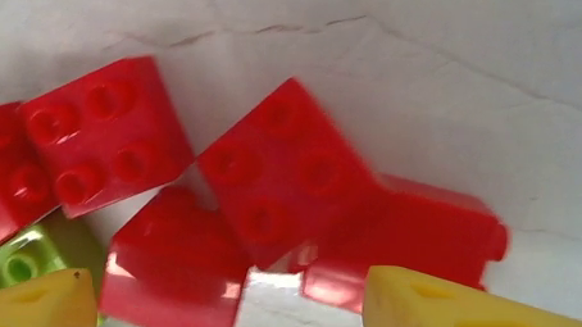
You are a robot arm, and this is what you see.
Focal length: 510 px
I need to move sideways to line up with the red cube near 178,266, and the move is 1.1 cm to the left.
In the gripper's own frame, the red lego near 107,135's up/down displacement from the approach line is 1.2 cm up.
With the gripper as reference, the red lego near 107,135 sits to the left.
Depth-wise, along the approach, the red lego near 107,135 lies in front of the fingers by 3.7 cm.
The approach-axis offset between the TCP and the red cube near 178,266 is 1.6 cm.
